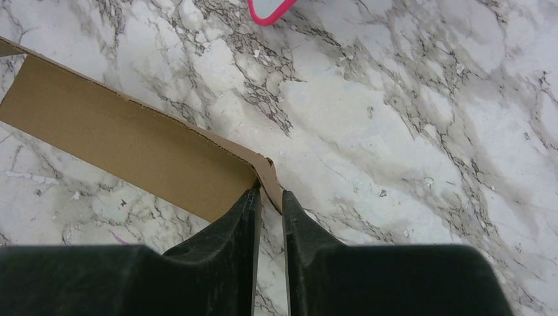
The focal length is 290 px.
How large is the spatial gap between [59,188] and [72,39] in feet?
0.51

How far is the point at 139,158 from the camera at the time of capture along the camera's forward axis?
0.18m

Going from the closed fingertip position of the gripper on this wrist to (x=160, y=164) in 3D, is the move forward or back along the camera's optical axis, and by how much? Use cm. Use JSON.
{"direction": "forward", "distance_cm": 2.7}

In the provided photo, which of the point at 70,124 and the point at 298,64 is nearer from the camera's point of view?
the point at 70,124

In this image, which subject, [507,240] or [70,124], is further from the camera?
[507,240]

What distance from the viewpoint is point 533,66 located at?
0.28m

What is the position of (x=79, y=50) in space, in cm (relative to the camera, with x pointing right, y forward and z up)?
(-20.8, 29.3, 11.4)

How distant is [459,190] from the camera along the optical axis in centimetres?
26.5

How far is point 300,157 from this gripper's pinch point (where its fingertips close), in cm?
12.7

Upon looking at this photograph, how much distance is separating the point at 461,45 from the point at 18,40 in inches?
18.06

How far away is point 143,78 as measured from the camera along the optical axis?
28.7 centimetres

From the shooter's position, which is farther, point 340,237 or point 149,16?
point 149,16

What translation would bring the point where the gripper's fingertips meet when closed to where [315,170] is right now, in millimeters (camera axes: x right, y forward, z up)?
(38, 120, 9)

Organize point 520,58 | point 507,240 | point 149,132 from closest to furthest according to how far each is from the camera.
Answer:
1. point 149,132
2. point 507,240
3. point 520,58

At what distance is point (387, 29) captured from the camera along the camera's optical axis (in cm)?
29.1

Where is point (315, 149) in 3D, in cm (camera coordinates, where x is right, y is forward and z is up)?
(3.3, 27.3, 1.0)

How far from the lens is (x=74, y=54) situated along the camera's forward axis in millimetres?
292

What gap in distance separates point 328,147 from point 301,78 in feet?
0.24

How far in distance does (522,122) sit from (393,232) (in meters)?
0.17

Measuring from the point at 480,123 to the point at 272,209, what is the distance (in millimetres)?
217

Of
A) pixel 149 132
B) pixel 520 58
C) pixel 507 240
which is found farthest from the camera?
pixel 520 58

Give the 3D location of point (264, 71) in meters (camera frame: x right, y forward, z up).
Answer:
(-0.016, 0.286, 0.089)

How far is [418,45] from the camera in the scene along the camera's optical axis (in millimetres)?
288

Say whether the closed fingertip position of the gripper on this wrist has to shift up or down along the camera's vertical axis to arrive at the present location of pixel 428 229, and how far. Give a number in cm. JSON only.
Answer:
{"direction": "down", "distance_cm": 4.5}

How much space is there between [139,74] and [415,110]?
0.909 ft

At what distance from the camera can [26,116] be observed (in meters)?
0.18

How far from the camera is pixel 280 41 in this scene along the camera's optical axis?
0.29 m
